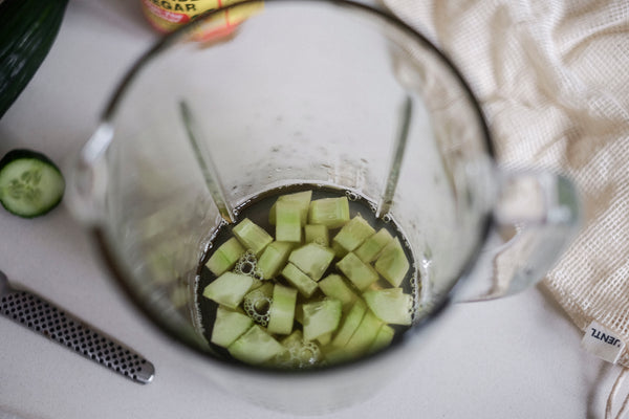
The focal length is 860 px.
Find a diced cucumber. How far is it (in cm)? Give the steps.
Location: (255, 346)
Edge pixels: (228, 348), (282, 345)
Size in the image = √((282 − 228)² + (348 − 345)²) = 54 px
Actual size ≈ 2.7 cm
Depth = focal length × actual size / size in the image = 860 × 2.7 / 54 = 43.0 cm
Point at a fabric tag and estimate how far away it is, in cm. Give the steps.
Location: (602, 343)
Edge pixels: (585, 330), (620, 355)
Size in the image = √((620 − 585)² + (355 − 330)²) = 43 px
Actual size ≈ 2.3 cm
Depth = focal length × actual size / size in the image = 860 × 2.3 / 43 = 46.0 cm
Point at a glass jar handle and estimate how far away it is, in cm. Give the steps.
Location: (524, 234)
Edge pixels: (481, 300), (561, 176)
Size in the image = √((561 − 481)² + (300 − 176)²) = 148 px
Actual size ≈ 6.5 cm
Depth = focal length × actual size / size in the image = 860 × 6.5 / 148 = 37.8 cm
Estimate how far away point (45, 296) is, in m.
0.48
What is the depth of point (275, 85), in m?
0.45
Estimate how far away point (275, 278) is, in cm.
45.9
